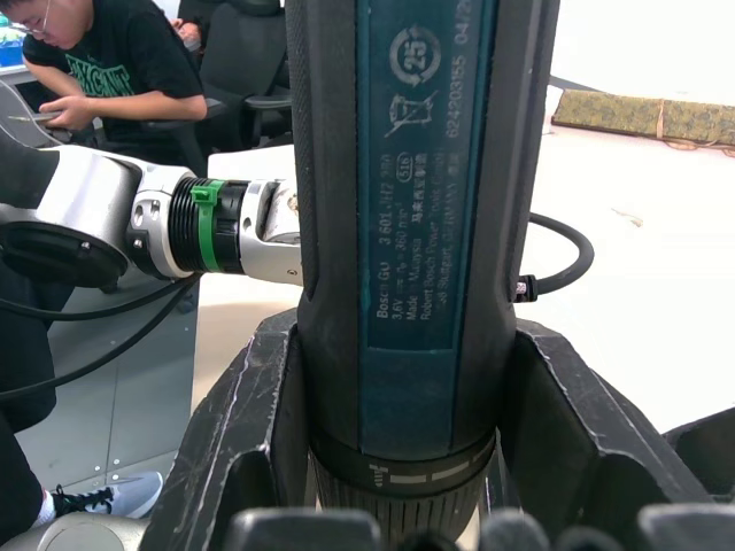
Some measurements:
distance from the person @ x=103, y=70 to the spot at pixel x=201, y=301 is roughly 119.1 centimetres
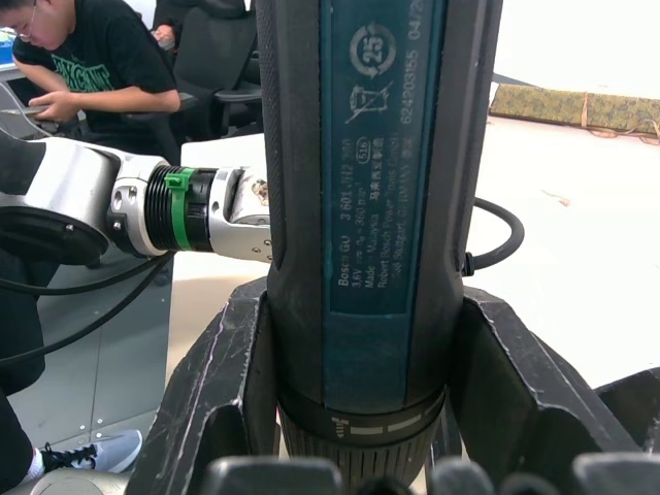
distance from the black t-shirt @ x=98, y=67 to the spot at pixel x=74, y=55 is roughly 7.8 centimetres
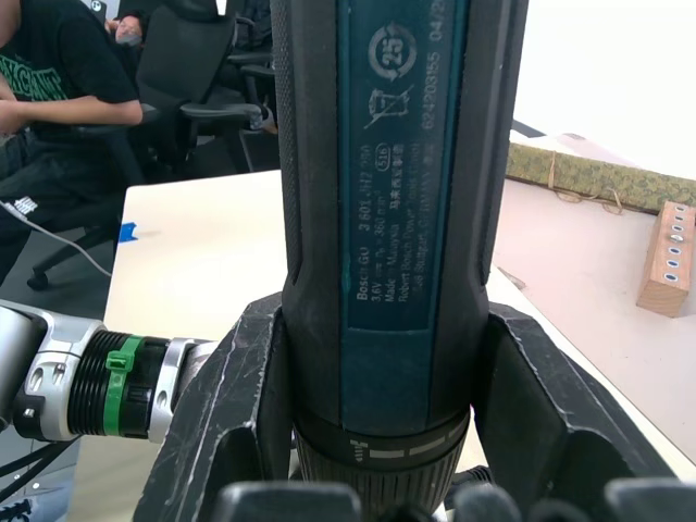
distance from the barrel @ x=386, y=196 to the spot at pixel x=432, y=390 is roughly 3.4 centimetres
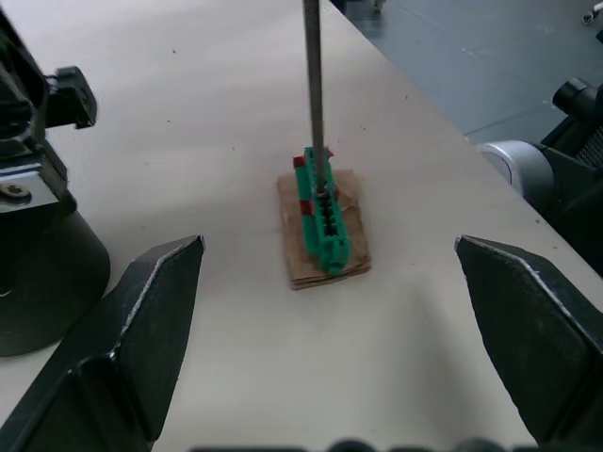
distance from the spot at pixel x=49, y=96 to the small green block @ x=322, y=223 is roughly 8.1 centimetres
